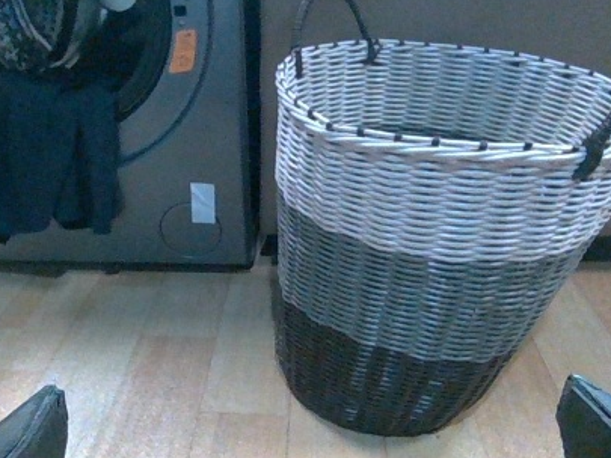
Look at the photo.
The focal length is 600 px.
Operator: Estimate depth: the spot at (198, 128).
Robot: 37.5in
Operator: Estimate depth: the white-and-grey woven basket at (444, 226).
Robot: 24.8in
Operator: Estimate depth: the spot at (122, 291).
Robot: 42.6in
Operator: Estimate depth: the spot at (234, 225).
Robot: 41.3in
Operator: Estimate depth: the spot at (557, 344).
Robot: 39.3in
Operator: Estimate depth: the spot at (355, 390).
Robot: 30.8in
